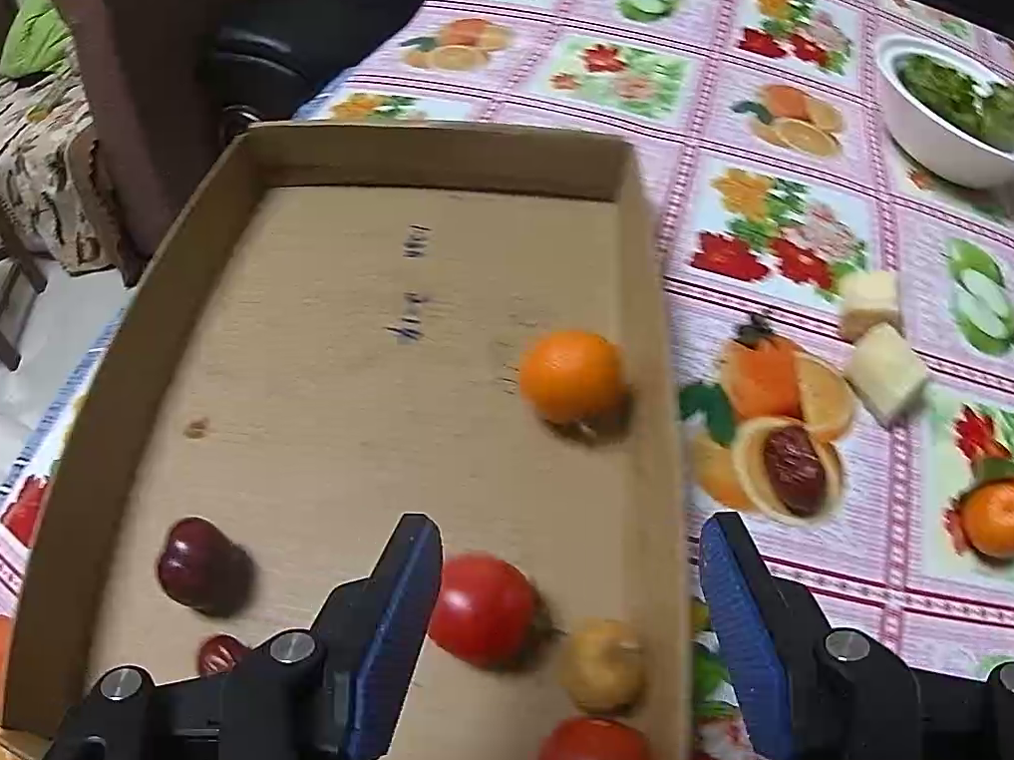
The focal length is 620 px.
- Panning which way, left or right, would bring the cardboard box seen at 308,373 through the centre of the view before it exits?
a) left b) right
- a) left
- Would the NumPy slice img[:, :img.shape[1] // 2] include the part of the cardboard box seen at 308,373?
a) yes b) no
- a) yes
